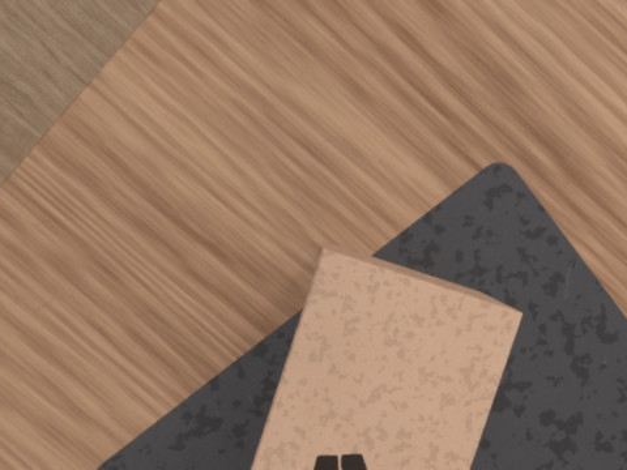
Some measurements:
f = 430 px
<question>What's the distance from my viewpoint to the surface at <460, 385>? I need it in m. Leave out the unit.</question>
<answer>0.148</answer>
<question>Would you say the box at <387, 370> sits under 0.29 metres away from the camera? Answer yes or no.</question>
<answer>yes</answer>
